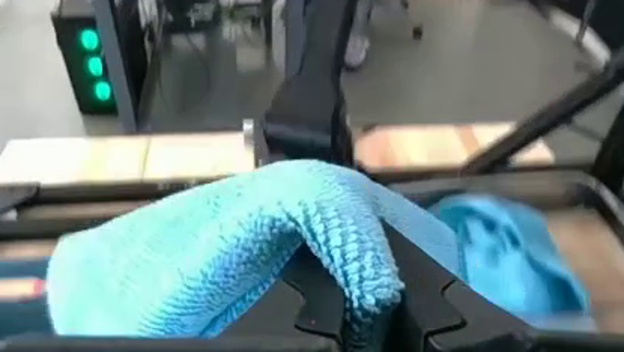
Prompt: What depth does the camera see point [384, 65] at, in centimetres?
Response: ~264 centimetres

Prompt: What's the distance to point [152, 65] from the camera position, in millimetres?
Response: ~2189 millimetres

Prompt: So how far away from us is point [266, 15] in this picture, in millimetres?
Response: ~2591 millimetres

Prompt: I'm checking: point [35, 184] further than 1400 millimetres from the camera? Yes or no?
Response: No

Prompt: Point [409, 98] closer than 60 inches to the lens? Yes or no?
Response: No

